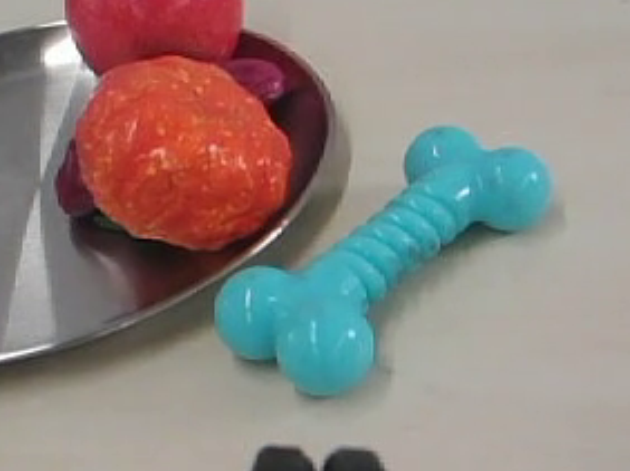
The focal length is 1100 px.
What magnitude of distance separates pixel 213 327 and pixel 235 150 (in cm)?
6.4

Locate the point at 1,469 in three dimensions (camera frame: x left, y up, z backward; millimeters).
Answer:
(100, -75, -349)

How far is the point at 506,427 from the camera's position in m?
0.338

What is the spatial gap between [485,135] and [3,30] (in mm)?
301

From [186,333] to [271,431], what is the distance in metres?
0.060

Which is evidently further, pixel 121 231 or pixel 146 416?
pixel 121 231

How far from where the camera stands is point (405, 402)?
1.152 feet

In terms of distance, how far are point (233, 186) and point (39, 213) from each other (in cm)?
11.1

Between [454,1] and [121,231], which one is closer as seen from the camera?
[121,231]

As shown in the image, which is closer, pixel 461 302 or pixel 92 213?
pixel 461 302

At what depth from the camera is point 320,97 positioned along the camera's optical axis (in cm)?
48.3

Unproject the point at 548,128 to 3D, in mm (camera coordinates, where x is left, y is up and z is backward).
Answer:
(-99, 46, -471)

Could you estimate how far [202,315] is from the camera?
39.8cm

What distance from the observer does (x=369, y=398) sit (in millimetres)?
355

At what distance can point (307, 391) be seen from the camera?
350mm

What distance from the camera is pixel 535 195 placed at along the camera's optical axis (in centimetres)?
40.2

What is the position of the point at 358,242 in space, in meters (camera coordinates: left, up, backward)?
(-0.015, -0.002, -0.376)

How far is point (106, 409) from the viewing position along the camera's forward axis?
0.366 metres

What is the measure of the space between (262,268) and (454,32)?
22.9cm

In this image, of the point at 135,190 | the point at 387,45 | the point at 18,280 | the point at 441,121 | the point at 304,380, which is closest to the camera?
the point at 304,380

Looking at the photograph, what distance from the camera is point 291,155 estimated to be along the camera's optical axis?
0.431 m

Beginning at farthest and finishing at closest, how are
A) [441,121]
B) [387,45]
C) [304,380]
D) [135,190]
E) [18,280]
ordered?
[387,45] → [441,121] → [18,280] → [135,190] → [304,380]

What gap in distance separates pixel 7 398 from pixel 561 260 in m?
0.201
